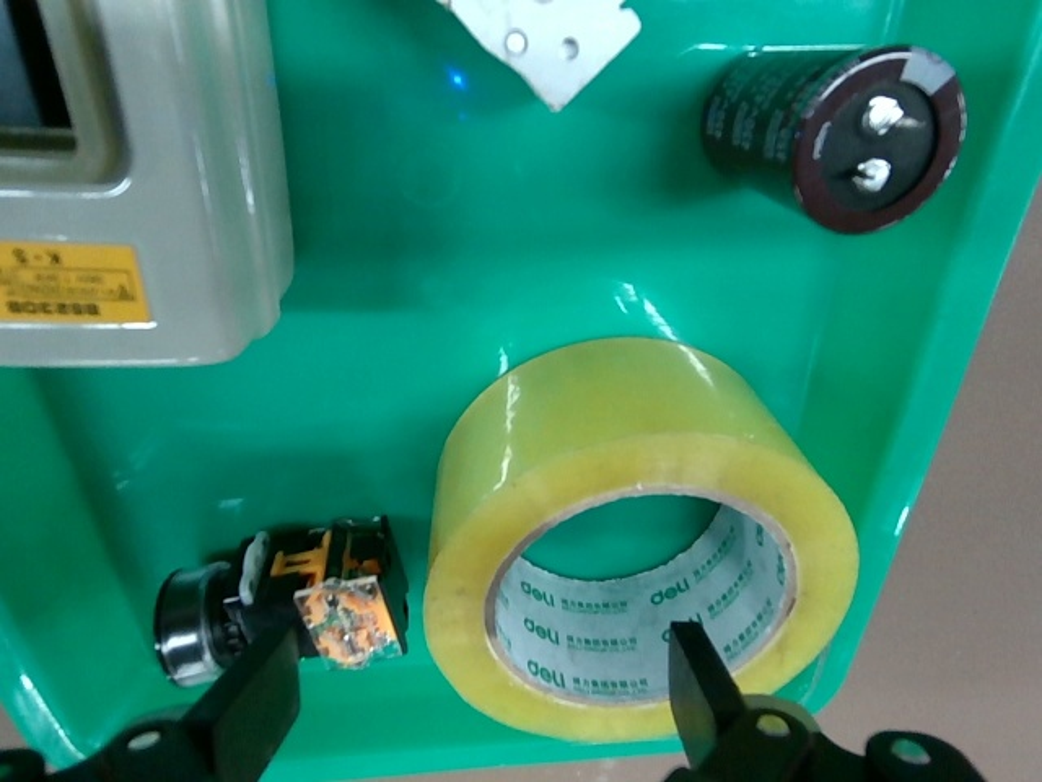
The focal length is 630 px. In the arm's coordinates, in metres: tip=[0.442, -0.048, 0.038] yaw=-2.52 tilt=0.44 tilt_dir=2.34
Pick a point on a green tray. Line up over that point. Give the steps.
Green tray: pixel (482, 228)
Going straight down, the gripper lands at: (486, 636)
Error right in the picture: about 0.004 m
Error up in the picture: about 0.095 m
Picture right, in the arm's axes = (cos(yaw), sin(yaw)) = (cos(-2.52), sin(-2.52)) = (-0.813, -0.582)
Picture up, in the arm's axes = (-sin(yaw), cos(yaw)) = (0.582, -0.813)
Move = error right * picture right + error up * picture up = 0.004 * (-0.813, -0.582) + 0.095 * (0.582, -0.813) = (0.052, -0.080) m
Goal = tip + move = (0.442, -0.048) + (0.052, -0.080) = (0.494, -0.128) m
Distance to move = sqrt(0.052^2 + (-0.080)^2) = 0.095 m
Lined up to begin with (within 0.02 m)? 0.095 >= 0.02, so no
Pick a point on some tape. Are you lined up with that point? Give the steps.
Tape: pixel (603, 422)
Going straight down, the gripper lands at: (486, 636)
Error right in the picture: about 0.029 m
Error up in the picture: about 0.059 m
Picture right, in the arm's axes = (cos(yaw), sin(yaw)) = (cos(-2.52), sin(-2.52)) = (-0.813, -0.582)
Picture up, in the arm's axes = (-sin(yaw), cos(yaw)) = (0.582, -0.813)
Move = error right * picture right + error up * picture up = 0.029 * (-0.813, -0.582) + 0.059 * (0.582, -0.813) = (0.011, -0.065) m
Goal = tip + move = (0.442, -0.048) + (0.011, -0.065) = (0.453, -0.113) m
Distance to move = sqrt(0.011^2 + (-0.065)^2) = 0.066 m
Lined up (within 0.02 m)? 0.066 >= 0.02, so no
